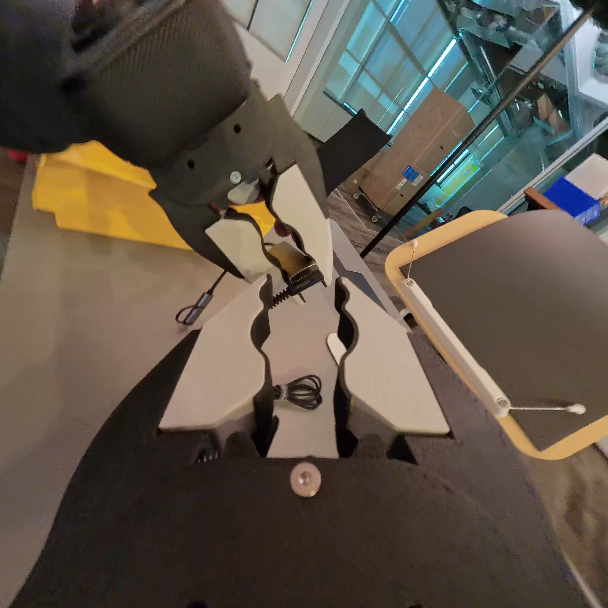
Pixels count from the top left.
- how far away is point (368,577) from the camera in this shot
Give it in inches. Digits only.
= 1.5
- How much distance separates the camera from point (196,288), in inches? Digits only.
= 15.2
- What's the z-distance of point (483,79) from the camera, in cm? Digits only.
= 472.5
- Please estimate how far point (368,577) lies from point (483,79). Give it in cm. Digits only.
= 710.7
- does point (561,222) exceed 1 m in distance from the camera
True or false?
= false
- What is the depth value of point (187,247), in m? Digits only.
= 0.418
